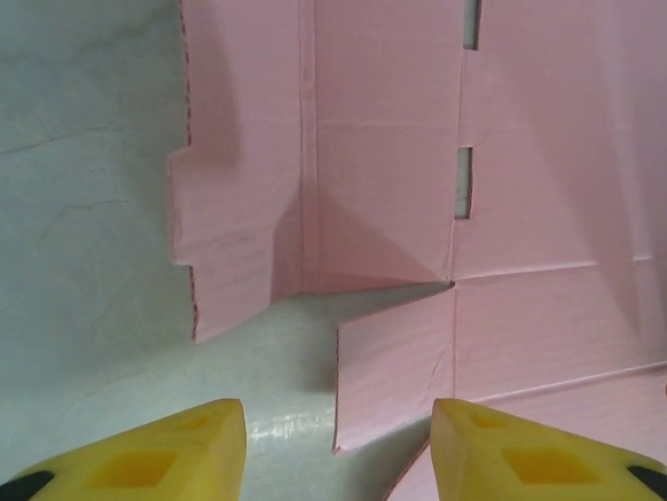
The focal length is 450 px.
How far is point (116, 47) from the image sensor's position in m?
0.10

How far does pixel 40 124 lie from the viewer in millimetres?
93

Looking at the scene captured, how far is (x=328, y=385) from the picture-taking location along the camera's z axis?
0.409 feet

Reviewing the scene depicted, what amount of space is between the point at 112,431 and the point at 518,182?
12.8 cm

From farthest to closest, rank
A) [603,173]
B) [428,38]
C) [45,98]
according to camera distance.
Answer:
[603,173] → [428,38] → [45,98]

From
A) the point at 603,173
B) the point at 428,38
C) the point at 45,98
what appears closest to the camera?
the point at 45,98

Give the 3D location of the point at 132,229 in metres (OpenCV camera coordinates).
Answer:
(-0.046, -0.005, 0.102)

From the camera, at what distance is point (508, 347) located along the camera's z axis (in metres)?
0.14

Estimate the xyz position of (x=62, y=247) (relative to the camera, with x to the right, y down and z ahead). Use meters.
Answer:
(-0.060, -0.001, 0.098)

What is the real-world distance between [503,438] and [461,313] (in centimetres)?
6.4

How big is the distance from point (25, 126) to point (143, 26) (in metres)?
0.03

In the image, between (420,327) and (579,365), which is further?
(579,365)

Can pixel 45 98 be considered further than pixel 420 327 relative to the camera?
No

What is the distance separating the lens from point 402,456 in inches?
5.38

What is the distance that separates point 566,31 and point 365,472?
0.464 feet

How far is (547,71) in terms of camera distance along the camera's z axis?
12.8 cm

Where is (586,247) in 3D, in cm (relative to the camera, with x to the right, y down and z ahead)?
(8.1, -0.1, 14.4)

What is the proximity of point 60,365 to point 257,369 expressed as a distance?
0.150 ft

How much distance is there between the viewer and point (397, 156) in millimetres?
119

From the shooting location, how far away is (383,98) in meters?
0.12

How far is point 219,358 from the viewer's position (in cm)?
11.4

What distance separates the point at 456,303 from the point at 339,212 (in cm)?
4.6

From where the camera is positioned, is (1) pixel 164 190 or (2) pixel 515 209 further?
(2) pixel 515 209
